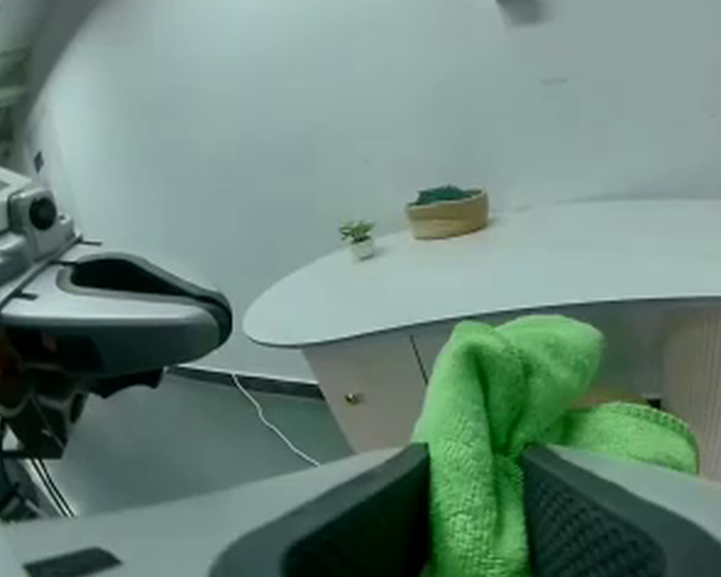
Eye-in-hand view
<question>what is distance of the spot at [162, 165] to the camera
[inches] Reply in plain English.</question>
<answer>Estimated at 67.8 inches.</answer>
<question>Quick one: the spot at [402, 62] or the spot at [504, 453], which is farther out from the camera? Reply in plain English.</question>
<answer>The spot at [402, 62], I'd say.</answer>
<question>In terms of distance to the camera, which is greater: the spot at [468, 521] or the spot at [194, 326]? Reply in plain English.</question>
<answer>the spot at [194, 326]</answer>
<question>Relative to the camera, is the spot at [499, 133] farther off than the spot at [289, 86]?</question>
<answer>No</answer>
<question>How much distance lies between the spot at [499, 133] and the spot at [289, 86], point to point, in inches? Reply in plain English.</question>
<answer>28.1 inches</answer>
